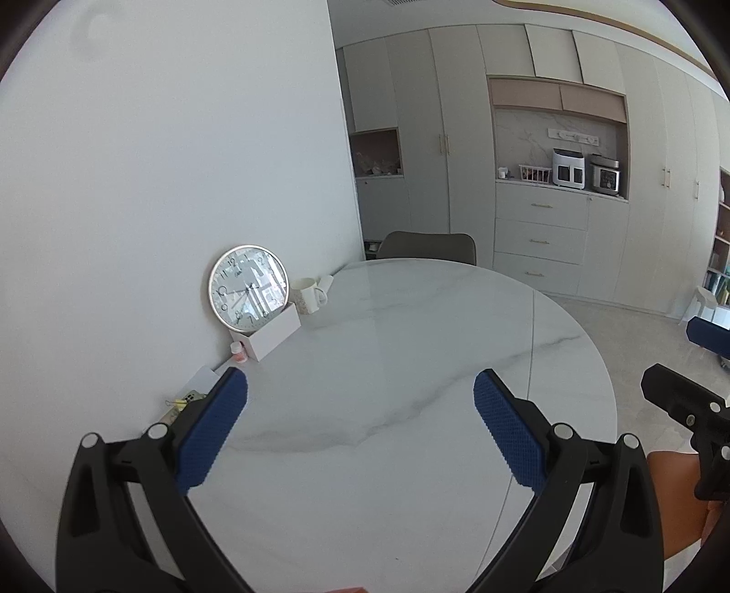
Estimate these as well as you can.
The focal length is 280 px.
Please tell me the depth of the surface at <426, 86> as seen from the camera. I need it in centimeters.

171.6 cm

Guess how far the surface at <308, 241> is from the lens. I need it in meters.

1.020 m

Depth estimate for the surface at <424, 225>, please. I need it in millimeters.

2377 mm

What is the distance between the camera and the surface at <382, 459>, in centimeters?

45.5 cm

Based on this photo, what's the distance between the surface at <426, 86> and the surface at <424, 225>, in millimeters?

1219 mm

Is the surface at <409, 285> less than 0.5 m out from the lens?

No

